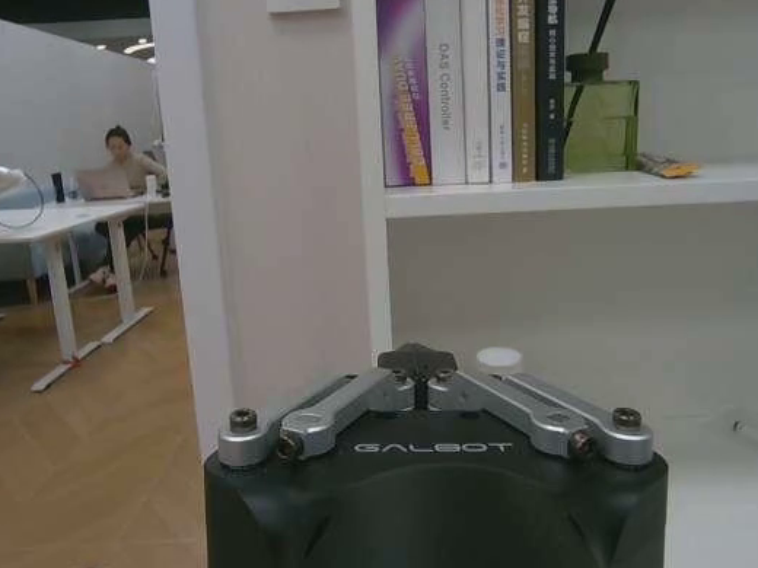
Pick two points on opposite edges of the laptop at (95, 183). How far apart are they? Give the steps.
Real span ≈ 34.7 cm
Opposite edges: (78, 185), (128, 182)
Span in the image = √((128 - 78)² + (185 - 182)²) = 50 px
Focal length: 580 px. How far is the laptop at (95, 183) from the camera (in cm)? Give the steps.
Distance from the camera = focal length · real span / span in the image = 580 · 34.7 / 50 = 402.5 cm
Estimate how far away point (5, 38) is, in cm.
432.8
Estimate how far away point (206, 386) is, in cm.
74.7
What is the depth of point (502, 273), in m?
0.722
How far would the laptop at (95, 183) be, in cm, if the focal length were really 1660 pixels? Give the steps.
Distance from the camera = focal length · real span / span in the image = 1660 · 34.7 / 50 = 1152.0 cm
